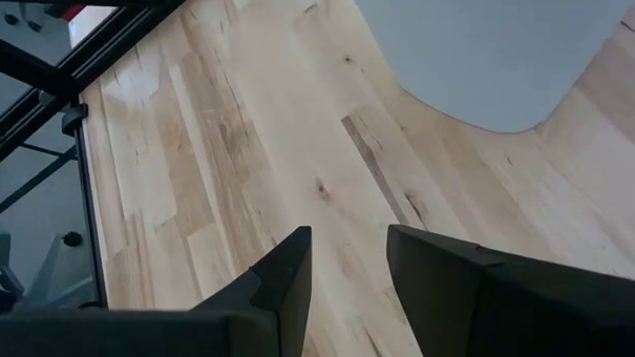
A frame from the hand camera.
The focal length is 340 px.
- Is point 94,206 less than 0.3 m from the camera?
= No
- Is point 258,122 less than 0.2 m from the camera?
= No
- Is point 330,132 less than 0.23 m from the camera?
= No
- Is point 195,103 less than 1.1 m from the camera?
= Yes
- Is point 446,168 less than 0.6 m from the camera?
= Yes
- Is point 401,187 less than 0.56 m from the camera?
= Yes
